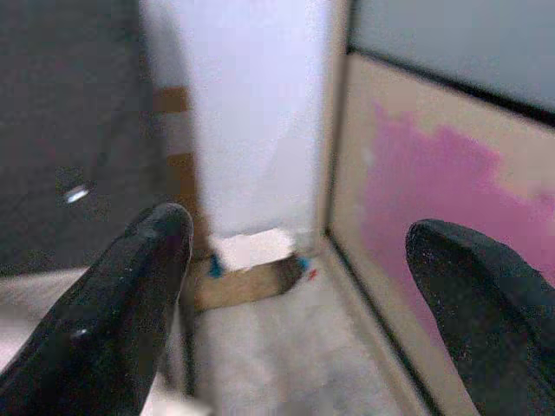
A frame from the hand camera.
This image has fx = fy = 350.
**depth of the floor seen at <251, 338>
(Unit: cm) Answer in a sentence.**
Looking through the camera, the floor seen at <251, 338> is about 94.5 centimeters away.

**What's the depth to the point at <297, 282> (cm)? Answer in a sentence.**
The estimated depth of the point at <297, 282> from the camera is 111.4 centimeters.

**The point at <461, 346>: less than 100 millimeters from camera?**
yes

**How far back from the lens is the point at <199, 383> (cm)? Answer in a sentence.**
The range from the camera to the point at <199, 383> is 84.9 centimeters.

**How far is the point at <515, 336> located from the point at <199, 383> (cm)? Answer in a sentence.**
A string stretched from the point at <515, 336> to the point at <199, 383> would measure 91.6 centimeters.

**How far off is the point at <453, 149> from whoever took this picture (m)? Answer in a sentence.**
The depth of the point at <453, 149> is 0.587 meters.

